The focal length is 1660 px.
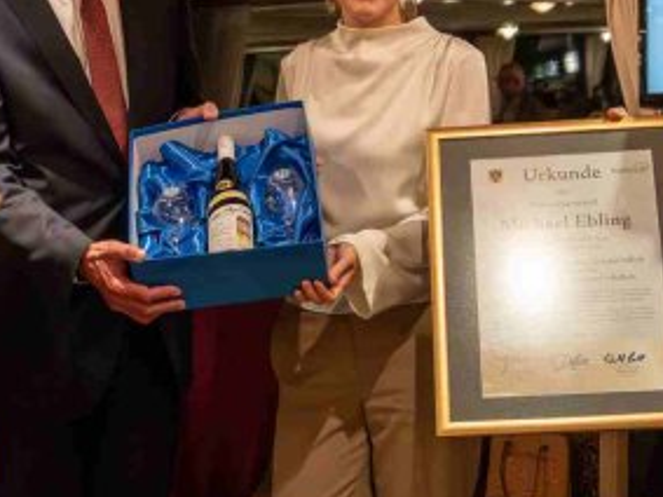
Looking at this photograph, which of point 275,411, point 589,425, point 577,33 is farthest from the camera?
point 577,33

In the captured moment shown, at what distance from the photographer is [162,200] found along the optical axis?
2.67 m

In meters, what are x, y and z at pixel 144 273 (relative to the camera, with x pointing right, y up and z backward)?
(-0.29, -0.04, -2.62)

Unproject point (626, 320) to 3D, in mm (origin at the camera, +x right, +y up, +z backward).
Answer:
(463, -112, -2610)

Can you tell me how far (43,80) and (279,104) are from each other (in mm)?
389

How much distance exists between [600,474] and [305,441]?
4.14 meters

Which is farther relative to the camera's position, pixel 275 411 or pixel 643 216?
pixel 275 411

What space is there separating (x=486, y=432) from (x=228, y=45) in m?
12.0

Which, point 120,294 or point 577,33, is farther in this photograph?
point 577,33

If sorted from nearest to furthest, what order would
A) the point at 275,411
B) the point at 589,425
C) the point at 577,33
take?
the point at 589,425 < the point at 275,411 < the point at 577,33

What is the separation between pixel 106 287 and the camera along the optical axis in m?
2.62

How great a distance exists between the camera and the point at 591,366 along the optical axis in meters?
2.62

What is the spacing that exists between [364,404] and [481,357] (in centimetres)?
29

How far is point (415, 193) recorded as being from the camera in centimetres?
284

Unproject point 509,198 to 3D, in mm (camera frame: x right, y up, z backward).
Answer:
(289, 82, -2690)

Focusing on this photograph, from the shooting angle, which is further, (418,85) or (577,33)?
(577,33)

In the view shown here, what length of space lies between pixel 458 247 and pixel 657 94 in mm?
7353

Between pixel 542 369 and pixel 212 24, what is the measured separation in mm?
12075

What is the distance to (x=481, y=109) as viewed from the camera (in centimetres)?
288

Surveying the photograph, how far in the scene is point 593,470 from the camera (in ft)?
22.3

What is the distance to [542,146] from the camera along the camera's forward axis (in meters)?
2.70

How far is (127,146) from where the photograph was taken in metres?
2.79

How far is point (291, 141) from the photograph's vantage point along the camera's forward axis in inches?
106
